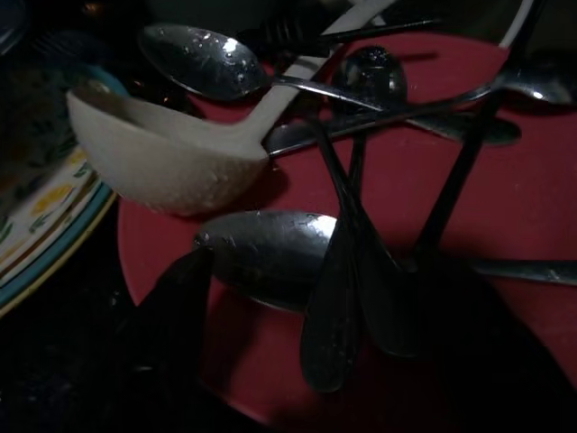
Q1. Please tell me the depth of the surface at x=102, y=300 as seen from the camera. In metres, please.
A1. Around 0.145 m.

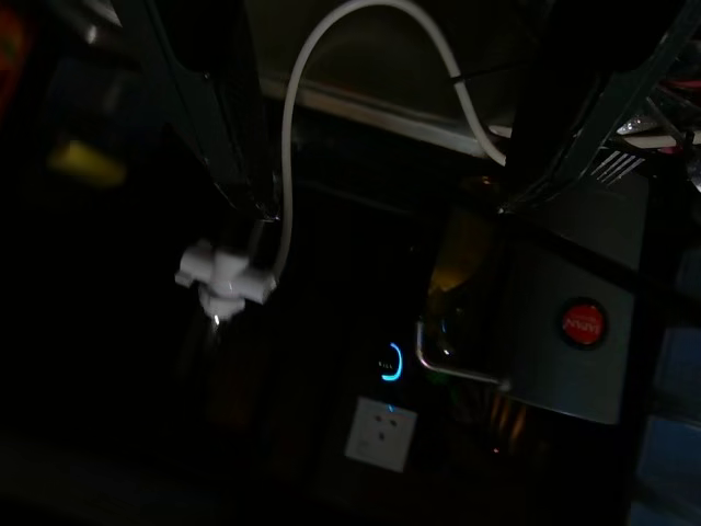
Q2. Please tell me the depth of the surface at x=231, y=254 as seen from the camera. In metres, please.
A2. Around 0.381 m.

